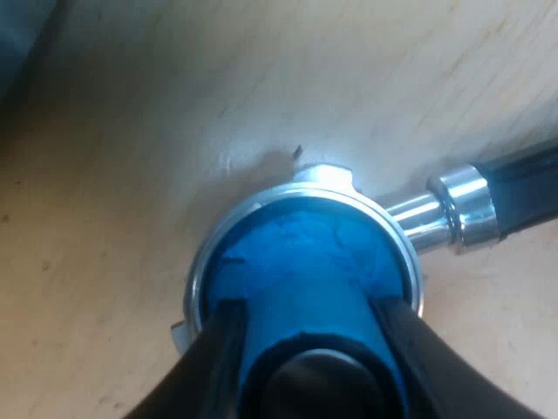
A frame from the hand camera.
Find how much deeper point (539, 397) is than point (424, 63) in this image. Answer in cm.
2.5 cm.

dist point (24, 285) to point (446, 140)?
(A) 13.4 cm
(B) 30.6 cm
(C) 20.3 cm
(D) 46.2 cm
A

What's the range from the camera to point (315, 204)?
(A) 7.1 cm
(B) 12.2 cm
B

Point (446, 140) is how far from the camera?
(A) 16.7 cm
(B) 10.8 cm
A

From this vantage point, how far off is point (391, 139)?
(A) 16.4 cm
(B) 10.0 cm
A

